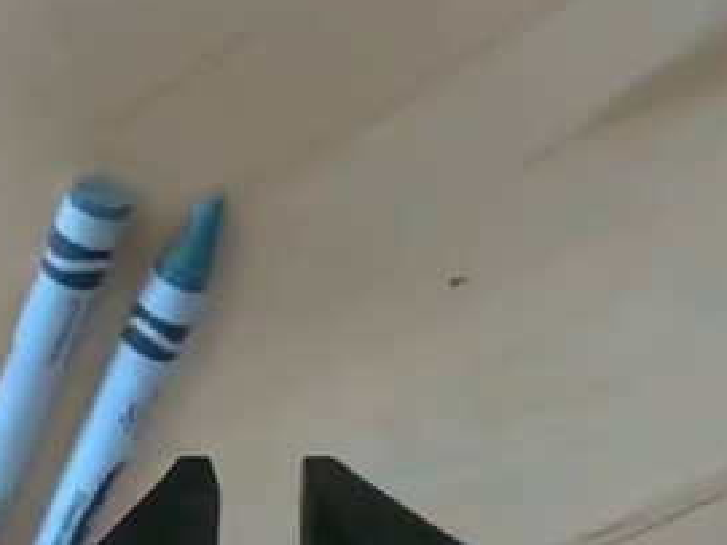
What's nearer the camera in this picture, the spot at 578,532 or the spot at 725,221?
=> the spot at 725,221
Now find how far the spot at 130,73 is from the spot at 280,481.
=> ~7.2 centimetres
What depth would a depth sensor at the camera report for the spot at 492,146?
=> ~12.4 centimetres
